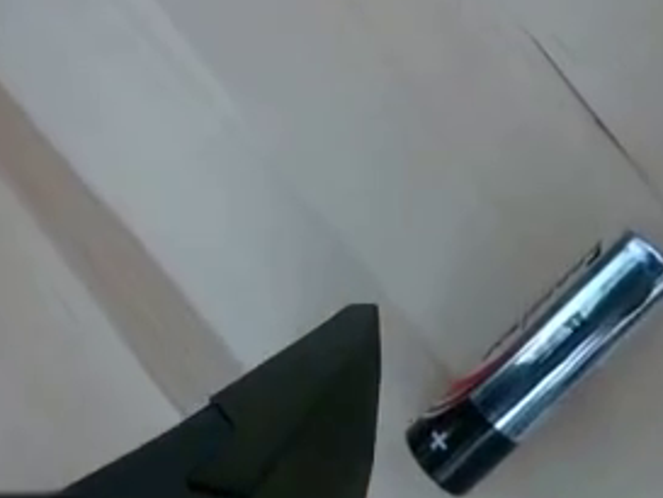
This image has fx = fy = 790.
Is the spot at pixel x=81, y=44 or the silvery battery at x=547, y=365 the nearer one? the silvery battery at x=547, y=365
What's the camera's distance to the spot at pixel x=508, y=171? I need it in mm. 122 millimeters
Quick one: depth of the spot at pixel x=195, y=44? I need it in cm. 13.6 centimeters
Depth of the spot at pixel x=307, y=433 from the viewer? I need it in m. 0.074 meters
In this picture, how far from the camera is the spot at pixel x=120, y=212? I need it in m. 0.143 meters
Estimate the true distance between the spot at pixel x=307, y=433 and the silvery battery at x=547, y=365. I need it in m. 0.051 meters
